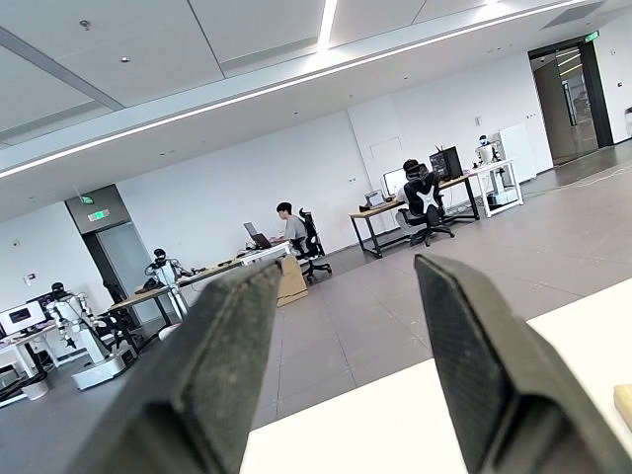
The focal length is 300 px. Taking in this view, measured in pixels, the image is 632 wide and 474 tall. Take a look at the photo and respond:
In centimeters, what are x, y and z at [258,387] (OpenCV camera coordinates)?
(-2.0, 3.5, 7.7)

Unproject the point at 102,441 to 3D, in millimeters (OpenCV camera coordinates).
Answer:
(-37, 30, 47)

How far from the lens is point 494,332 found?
58mm

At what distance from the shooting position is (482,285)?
6.8 centimetres

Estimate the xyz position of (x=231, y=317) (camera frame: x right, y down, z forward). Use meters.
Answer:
(-0.023, 0.014, 0.066)

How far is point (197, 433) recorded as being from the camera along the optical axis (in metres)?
0.057

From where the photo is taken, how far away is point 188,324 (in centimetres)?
6.3

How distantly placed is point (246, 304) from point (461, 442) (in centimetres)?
6.1

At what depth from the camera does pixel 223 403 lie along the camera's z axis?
0.063 m

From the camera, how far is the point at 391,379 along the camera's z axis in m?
0.483

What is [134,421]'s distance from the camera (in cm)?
4.8

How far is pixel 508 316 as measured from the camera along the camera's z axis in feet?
0.199

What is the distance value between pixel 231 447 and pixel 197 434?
1.2 centimetres

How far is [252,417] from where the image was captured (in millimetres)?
74

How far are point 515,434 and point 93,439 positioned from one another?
71mm
